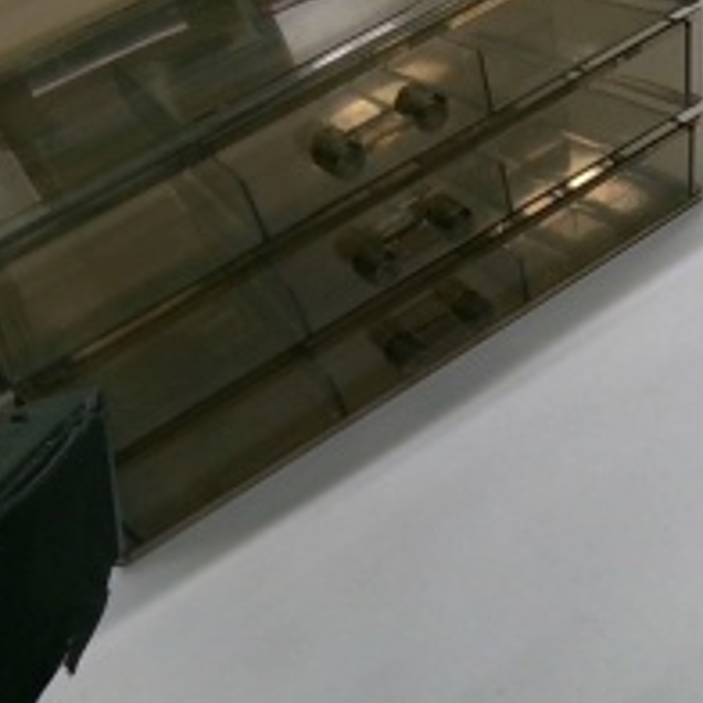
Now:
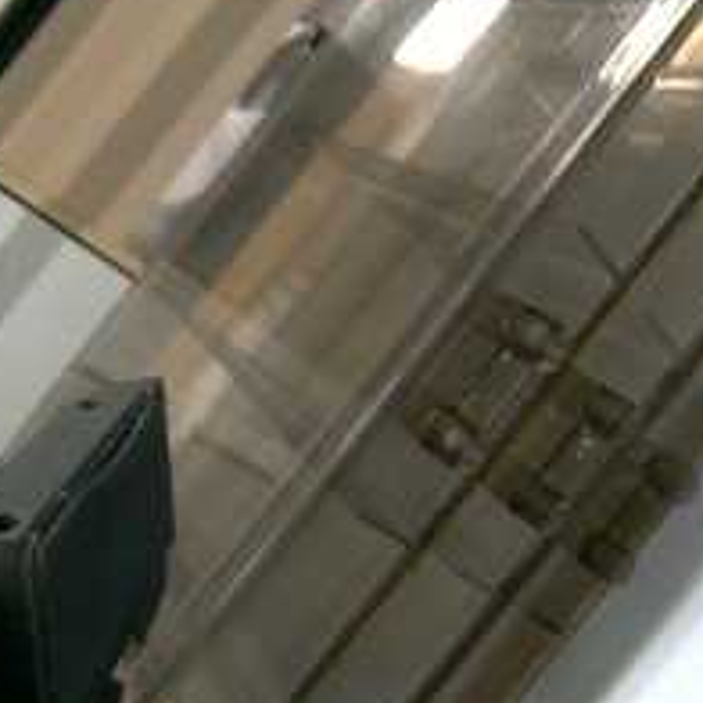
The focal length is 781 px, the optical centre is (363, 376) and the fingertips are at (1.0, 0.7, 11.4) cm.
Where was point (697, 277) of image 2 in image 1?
[542, 158]
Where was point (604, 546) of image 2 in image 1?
[406, 343]
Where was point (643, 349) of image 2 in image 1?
[490, 191]
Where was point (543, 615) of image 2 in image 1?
[339, 393]
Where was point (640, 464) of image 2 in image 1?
[449, 297]
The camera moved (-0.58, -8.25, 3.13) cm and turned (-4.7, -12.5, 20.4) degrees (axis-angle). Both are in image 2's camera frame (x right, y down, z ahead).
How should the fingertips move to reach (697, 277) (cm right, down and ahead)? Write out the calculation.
In image 1: (542, 158)
Lens distortion: small
With the camera's turn undone = (542, 158) rotated by (4.7, 12.5, -20.4) degrees = (627, -15)
Disparity in y = -15 − 277 = -292 px
Pixels from centre = -15 − 376 = -391 px
Depth = (focal length × move down − pixels from centre × move ahead) ÷ disparity = (781 × (-8.25) − (-391) × 3.13) ÷ (-292) = (-6443.25 − (-1223.83)) ÷ (-292) = -5219.42 ÷ (-292) = 17.9 cm
Right of the camera = (x − centre x) × depth ÷ focal length = (697 − 363) × 17.9 ÷ 781 = 7.7 cm
Down from the camera = (y − centre y) × depth ÷ focal length = (277 − 376) × 17.9 ÷ 781 = -2.3 cm
Offset = (right, down, depth) − fingertips = (7.7, -2.3, 17.9) − (1.0, 0.7, 11.4) = (6.7, -3.0, 6.5) cm
Would closing now pinch that exact spot? no
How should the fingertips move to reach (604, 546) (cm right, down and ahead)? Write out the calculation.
In image 1: (406, 343)
Lens distortion: small
With the camera's turn undone = (406, 343) rotated by (4.7, 12.5, -20.4) degrees = (552, 233)
Disparity in y = 233 − 546 = -313 px
Pixels from centre = 233 − 376 = -143 px
Depth = (focal length × move down − pixels from centre × move ahead) ÷ disparity = (781 × (-8.25) − (-143) × 3.13) ÷ (-313) = (-6443.25 − (-447.59)) ÷ (-313) = -5995.66 ÷ (-313) = 19.2 cm
Right of the camera = (x − centre x) × depth ÷ focal length = (604 − 363) × 19.2 ÷ 781 = 5.9 cm
Down from the camera = (y − centre y) × depth ÷ focal length = (546 − 376) × 19.2 ÷ 781 = 4.2 cm
Offset = (right, down, depth) − fingertips = (5.9, 4.2, 19.2) − (1.0, 0.7, 11.4) = (4.9, 3.5, 7.8) cm
Would closing now pinch that exact spot? no
